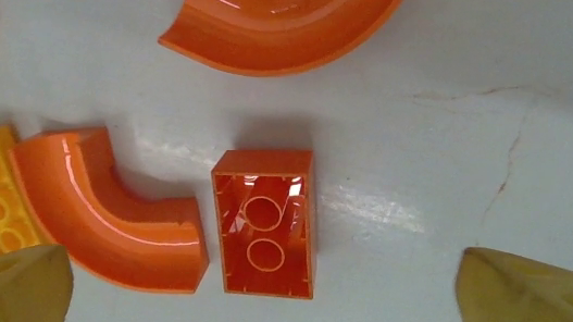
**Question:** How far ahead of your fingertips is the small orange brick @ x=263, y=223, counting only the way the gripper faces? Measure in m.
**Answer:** 0.042 m.

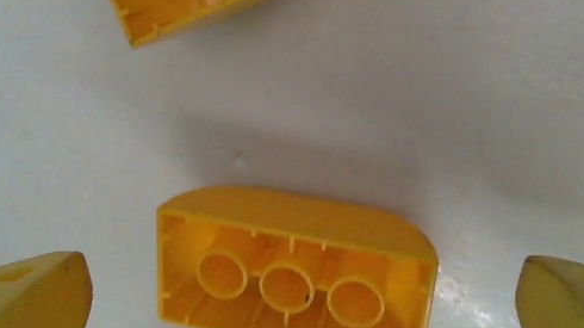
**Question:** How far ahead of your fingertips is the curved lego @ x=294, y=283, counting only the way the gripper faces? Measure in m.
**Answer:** 0.010 m.

